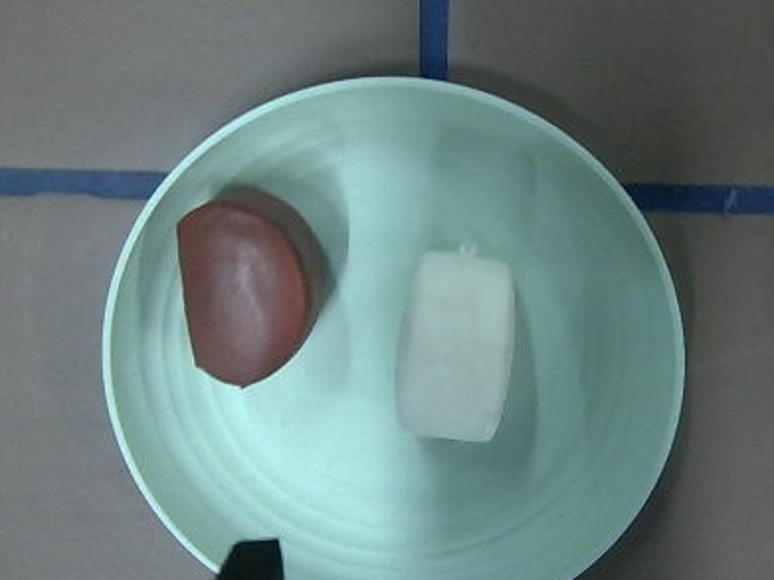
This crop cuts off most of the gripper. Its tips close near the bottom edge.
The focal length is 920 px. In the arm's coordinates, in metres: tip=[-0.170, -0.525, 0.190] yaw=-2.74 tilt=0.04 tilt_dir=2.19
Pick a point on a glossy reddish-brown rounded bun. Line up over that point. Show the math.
Glossy reddish-brown rounded bun: at (254, 268)
Where the gripper would land: (519, 314)
Offset right in the picture ≈ -0.086 m
Offset up in the picture ≈ 0.028 m
Picture right, in the arm's axes = (cos(yaw), sin(yaw)) = (cos(-2.74), sin(-2.74)) = (-0.920, -0.391)
Picture up, in the arm's axes = (-sin(yaw), cos(yaw)) = (0.391, -0.920)
Move = offset right × picture right + offset up × picture up = -0.086 × (-0.920, -0.391) + 0.028 × (0.391, -0.920) = (0.090, 0.008) m
Target = tip + move = (-0.170, -0.525) + (0.090, 0.008) = (-0.080, -0.517) m
Distance to move = √(0.090² + 0.008²) = 0.090 m
Lined up already (within 0.02 m)? 0.090 ≥ 0.02, so no
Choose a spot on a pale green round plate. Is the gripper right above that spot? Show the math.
Pale green round plate: at (412, 535)
Where the gripper would land: (519, 314)
Offset right in the picture ≈ -0.042 m
Offset up in the picture ≈ -0.084 m
Picture right, in the arm's axes = (cos(yaw), sin(yaw)) = (cos(-2.74), sin(-2.74)) = (-0.920, -0.391)
Picture up, in the arm's axes = (-sin(yaw), cos(yaw)) = (0.391, -0.920)
Move = offset right × picture right + offset up × picture up = -0.042 × (-0.920, -0.391) + (-0.084) × (0.391, -0.920) = (0.006, 0.094) m
Target = tip + move = (-0.170, -0.525) + (0.006, 0.094) = (-0.164, -0.431) m
Distance to move = √(0.006² + 0.094²) = 0.094 m
Lined up (within 0.02 m)? 0.094 ≥ 0.02, so no
